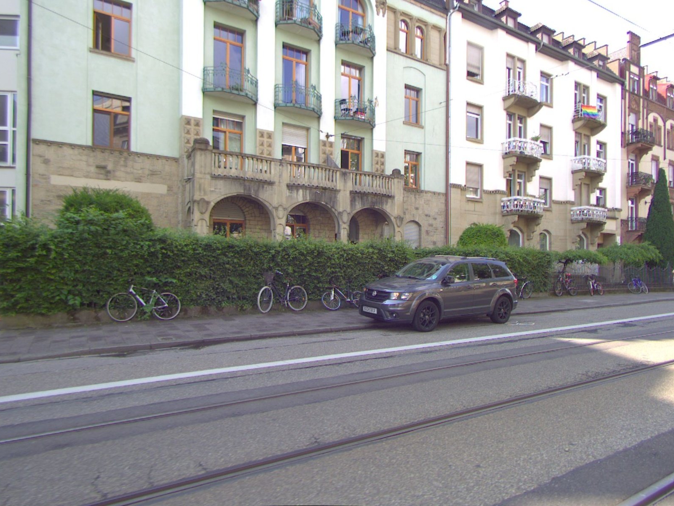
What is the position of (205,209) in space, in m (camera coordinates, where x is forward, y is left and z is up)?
(14.72, 4.77, 1.52)

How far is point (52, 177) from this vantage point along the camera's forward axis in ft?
45.4

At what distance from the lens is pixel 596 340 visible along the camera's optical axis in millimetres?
8169

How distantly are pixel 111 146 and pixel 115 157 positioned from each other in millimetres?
386

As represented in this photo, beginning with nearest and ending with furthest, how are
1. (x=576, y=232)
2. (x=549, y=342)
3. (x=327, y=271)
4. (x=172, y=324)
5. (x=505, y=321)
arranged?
(x=549, y=342) → (x=172, y=324) → (x=505, y=321) → (x=327, y=271) → (x=576, y=232)

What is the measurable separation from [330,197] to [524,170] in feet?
54.5

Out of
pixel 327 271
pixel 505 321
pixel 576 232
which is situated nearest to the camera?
pixel 505 321

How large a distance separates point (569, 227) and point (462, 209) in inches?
424

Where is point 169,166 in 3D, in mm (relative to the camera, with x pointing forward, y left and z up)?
(15960, 6577, 3254)

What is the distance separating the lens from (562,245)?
24.8 m

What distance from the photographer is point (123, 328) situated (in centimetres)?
836

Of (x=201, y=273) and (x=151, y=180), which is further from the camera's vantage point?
(x=151, y=180)

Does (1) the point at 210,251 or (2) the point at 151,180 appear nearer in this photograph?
(1) the point at 210,251

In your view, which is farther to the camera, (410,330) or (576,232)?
(576,232)

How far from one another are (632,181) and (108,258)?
3978 centimetres

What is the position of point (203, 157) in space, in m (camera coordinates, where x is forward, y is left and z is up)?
(14.77, 4.83, 3.29)

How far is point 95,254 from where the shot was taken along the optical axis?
9.48m

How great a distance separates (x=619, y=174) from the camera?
118 ft

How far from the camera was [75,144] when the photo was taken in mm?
14187

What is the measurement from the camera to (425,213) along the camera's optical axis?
23.6 m

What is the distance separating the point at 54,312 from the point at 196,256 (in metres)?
3.38

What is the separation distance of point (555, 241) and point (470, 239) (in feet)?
56.8

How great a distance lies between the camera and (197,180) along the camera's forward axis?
1458cm
